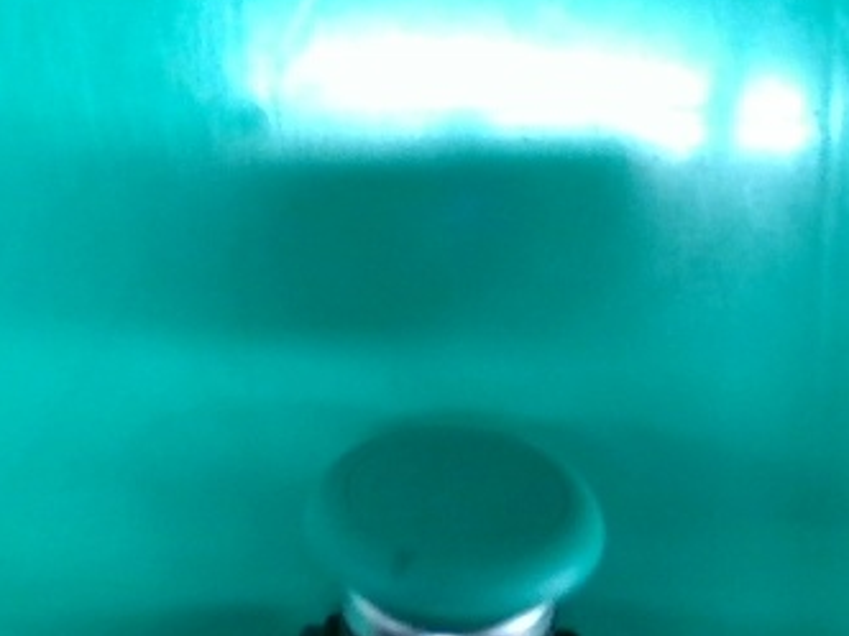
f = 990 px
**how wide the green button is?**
0.039 m

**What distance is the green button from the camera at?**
0.131 m

